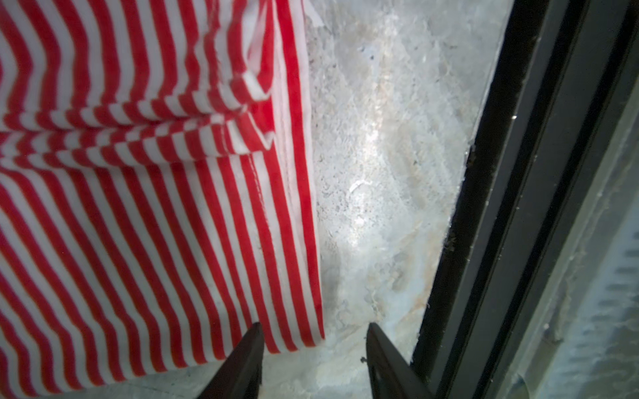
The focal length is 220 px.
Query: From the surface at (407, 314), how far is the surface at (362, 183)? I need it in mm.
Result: 80
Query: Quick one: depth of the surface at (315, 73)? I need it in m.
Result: 0.088
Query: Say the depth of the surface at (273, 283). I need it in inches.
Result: 4.3
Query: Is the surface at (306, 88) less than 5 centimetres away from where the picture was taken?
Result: nope
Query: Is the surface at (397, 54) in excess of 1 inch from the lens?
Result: yep
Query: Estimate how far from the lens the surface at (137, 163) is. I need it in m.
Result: 0.085
